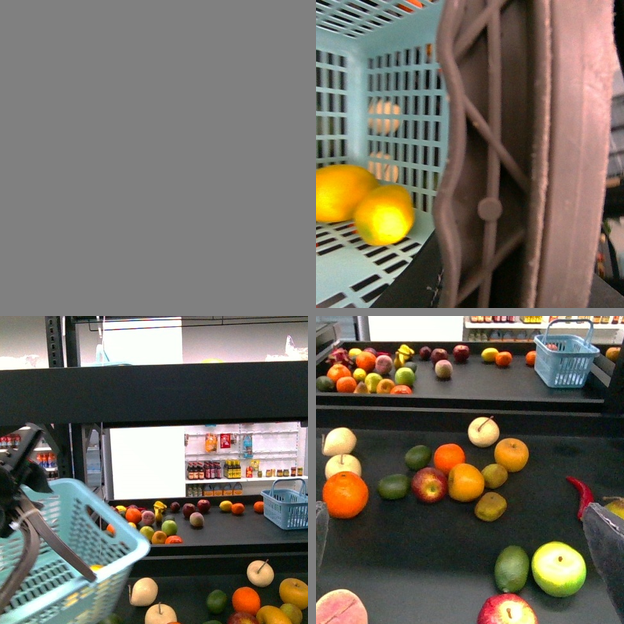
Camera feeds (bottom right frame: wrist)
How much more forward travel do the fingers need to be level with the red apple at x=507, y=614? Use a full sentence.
Projected onto the approach axis, the distance from the fingertips to the red apple at x=507, y=614 comes to 17.8 centimetres.

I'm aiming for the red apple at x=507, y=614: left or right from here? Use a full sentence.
Aligning the TCP with the red apple at x=507, y=614 requires a shift to the right.

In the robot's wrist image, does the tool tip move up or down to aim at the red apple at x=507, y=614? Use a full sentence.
In the wrist camera frame, the gripper points at the red apple at x=507, y=614 by going down.

